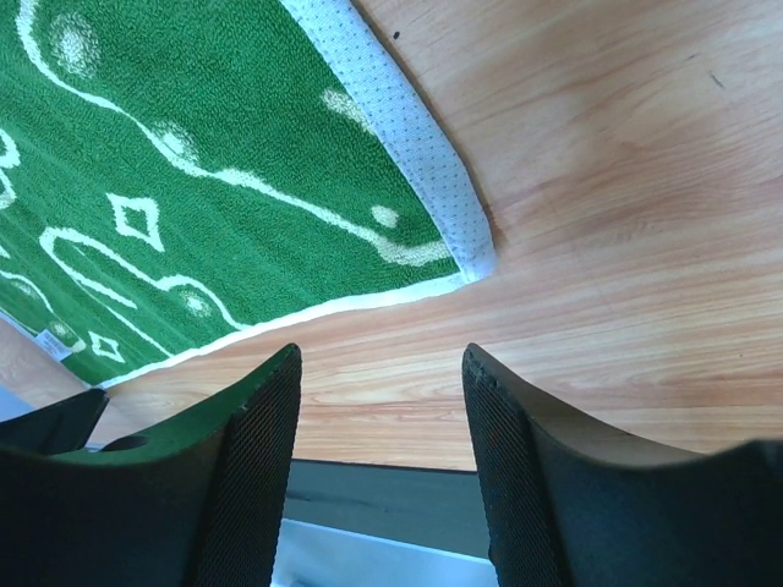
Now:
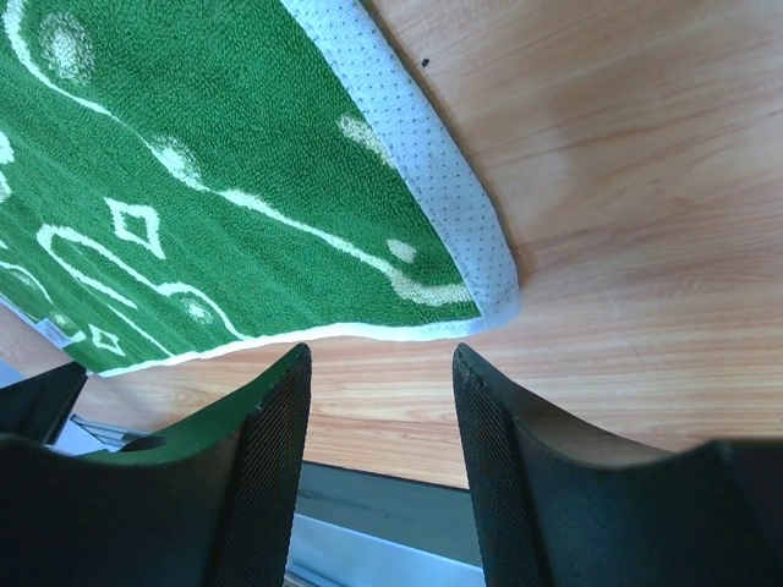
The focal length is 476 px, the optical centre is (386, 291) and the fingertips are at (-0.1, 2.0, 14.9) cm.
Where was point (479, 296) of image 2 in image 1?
[456, 251]
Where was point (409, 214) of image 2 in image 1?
[389, 176]
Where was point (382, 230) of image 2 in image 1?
[366, 196]
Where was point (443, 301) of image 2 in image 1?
[425, 260]
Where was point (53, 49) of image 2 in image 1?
[62, 47]
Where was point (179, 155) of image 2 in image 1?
[178, 139]
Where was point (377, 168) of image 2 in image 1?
[358, 135]
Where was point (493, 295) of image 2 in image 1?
[469, 250]
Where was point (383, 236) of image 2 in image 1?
[367, 203]
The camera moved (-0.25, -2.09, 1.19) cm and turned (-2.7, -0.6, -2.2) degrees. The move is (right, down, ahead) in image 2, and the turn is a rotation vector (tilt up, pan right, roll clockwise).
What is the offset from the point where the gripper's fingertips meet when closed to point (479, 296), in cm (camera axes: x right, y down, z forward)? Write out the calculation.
Match in image 1: (456, 251)
Lens distortion: small
Without the rotation = (456, 251) rotated by (2.7, 0.6, 2.2) degrees = (463, 231)
Disparity in y = 231 - 296 = -65 px
Pixels from centre = 231 - 291 = -60 px
Depth = (focal length * move down - pixels from centre * move ahead) / disparity = (476 * (-2.09) - (-60) * 1.19) / (-65) = (-994.84 - (-71.4)) / (-65) = -923.44 / (-65) = 14.2 cm
Right of the camera = (x - centre x) * depth / focal length = (479 - 386) * 14.2 / 476 = 2.8 cm
Down from the camera = (y - centre y) * depth / focal length = (296 - 291) * 14.2 / 476 = 0.1 cm
From the fingertips = (right, down, depth) - fingertips = (2.8, 0.1, 14.2) - (-0.1, 2.0, 14.9) = (2.9, -1.9, -0.7) cm
Between the fingers? maybe
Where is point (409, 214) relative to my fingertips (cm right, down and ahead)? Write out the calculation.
Match in image 1: (389, 176)
Lens distortion: small
Without the rotation = (389, 176) rotated by (2.7, 0.6, 2.2) degrees = (399, 152)
Disparity in y = 152 - 214 = -62 px
Pixels from centre = 152 - 291 = -139 px
Depth = (focal length * move down - pixels from centre * move ahead) / disparity = (476 * (-2.09) - (-139) * 1.19) / (-62) = (-994.84 - (-165.41)) / (-62) = -829.43 / (-62) = 13.4 cm
Right of the camera = (x - centre x) * depth / focal length = (409 - 386) * 13.4 / 476 = 0.6 cm
Down from the camera = (y - centre y) * depth / focal length = (214 - 291) * 13.4 / 476 = -2.2 cm
From the fingertips = (right, down, depth) - fingertips = (0.6, -2.2, 13.4) - (-0.1, 2.0, 14.9) = (0.7, -4.2, -1.5) cm
Between the fingers? no
